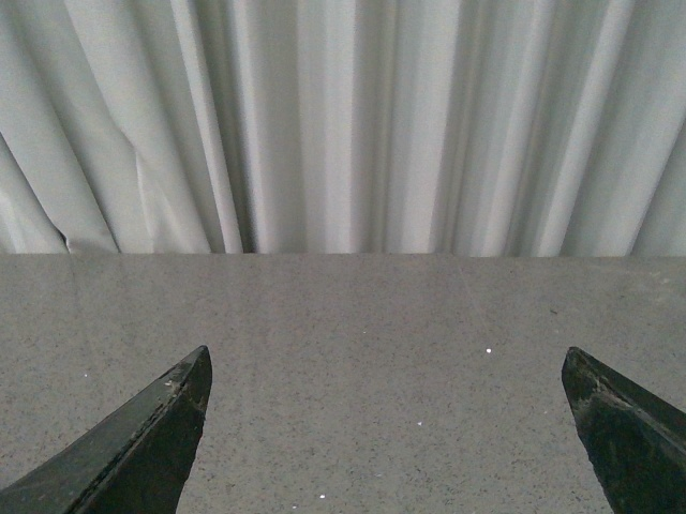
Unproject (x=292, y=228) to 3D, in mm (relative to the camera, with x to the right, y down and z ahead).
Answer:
(-87, -57, 728)

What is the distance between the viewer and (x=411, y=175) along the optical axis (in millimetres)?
665

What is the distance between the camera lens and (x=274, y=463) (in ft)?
1.257

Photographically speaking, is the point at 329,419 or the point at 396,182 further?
the point at 396,182

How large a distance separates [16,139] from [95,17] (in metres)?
0.211

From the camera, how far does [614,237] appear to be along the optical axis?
710 mm

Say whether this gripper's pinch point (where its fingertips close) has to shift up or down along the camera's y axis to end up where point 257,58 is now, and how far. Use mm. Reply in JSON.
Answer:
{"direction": "up", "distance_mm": 291}

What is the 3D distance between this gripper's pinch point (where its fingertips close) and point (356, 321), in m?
0.461

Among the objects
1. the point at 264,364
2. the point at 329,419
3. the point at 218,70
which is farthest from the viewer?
the point at 218,70

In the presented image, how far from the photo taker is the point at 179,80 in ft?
1.927

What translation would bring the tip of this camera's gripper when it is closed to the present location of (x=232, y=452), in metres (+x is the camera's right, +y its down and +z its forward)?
(-0.111, 0.154, 0.292)

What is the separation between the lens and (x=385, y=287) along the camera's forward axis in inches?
24.83

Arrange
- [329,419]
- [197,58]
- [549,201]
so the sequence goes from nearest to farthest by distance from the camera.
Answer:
[329,419] < [197,58] < [549,201]

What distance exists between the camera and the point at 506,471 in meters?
0.375

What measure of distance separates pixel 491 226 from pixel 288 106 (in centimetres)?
37.0

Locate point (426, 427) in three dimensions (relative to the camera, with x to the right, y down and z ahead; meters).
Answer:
(0.081, 0.162, 0.416)

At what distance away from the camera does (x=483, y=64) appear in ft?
1.965

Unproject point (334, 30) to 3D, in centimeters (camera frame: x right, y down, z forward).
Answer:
(-1.1, -30.2, 55.2)

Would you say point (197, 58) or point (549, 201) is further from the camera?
point (549, 201)

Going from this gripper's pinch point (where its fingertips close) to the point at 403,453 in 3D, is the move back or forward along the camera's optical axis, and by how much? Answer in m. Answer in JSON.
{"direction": "forward", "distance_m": 0.291}

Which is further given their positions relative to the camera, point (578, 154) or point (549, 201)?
point (549, 201)

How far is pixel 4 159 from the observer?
0.608 m

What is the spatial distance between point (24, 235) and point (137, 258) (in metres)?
0.194

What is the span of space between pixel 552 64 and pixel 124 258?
2.323 ft

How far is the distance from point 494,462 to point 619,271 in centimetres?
44.9

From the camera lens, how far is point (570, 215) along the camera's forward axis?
2.241ft

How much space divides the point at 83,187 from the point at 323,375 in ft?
1.585
